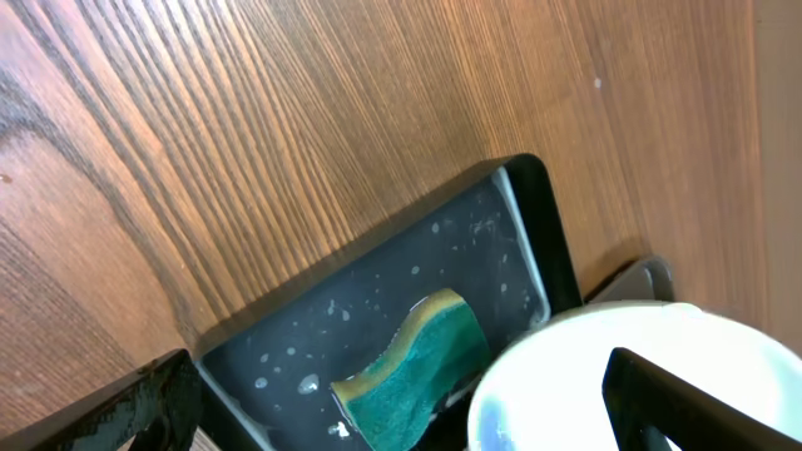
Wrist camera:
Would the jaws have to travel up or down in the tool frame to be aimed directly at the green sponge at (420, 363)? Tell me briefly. Shift down.
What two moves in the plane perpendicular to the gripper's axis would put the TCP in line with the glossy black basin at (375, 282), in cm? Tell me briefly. Shift 1.8 centimetres left and 8.9 centimetres down.
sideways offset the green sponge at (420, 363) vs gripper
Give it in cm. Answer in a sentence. The left/right gap between the gripper fingers and the green sponge at (420, 363) measures 1.3 centimetres right.
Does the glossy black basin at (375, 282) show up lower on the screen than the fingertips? No.
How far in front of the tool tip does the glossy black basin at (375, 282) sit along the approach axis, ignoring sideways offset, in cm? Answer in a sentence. The forward offset of the glossy black basin at (375, 282) from the gripper's fingertips along the approach axis is 16.9 centimetres.
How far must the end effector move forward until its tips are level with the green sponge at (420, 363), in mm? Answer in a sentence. The axial distance from the jaws to the green sponge at (420, 363) is 141 millimetres.
